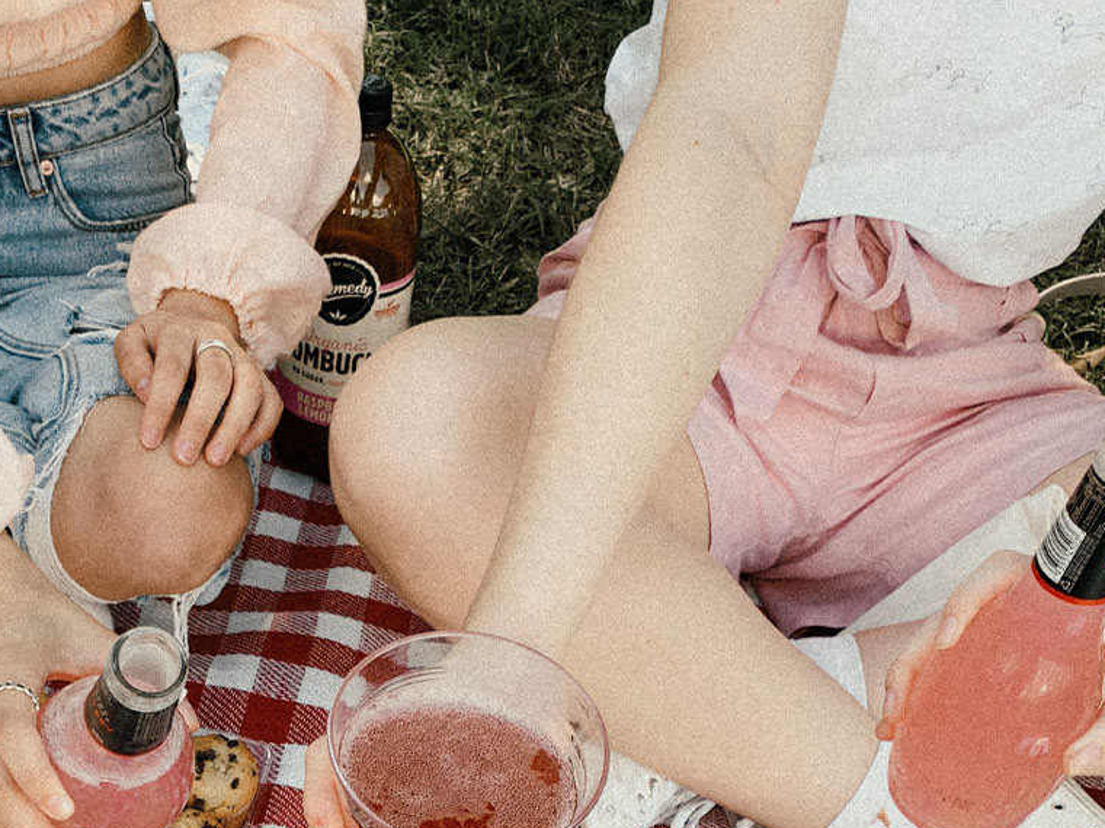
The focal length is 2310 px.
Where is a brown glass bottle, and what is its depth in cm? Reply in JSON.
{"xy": [356, 285], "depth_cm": 123.3}
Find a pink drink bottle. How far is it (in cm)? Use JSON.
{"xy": [122, 745], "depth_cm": 79.1}
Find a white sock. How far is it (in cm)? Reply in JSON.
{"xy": [870, 804], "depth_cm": 104.8}
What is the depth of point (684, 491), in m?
1.100
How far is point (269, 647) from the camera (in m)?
1.166
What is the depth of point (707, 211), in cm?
90.4
